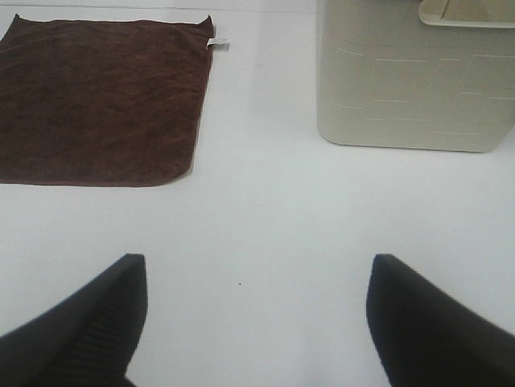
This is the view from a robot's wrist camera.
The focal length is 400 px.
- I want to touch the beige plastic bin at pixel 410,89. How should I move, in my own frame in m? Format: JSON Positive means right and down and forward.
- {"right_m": 0.139, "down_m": -0.019, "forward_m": 0.254}
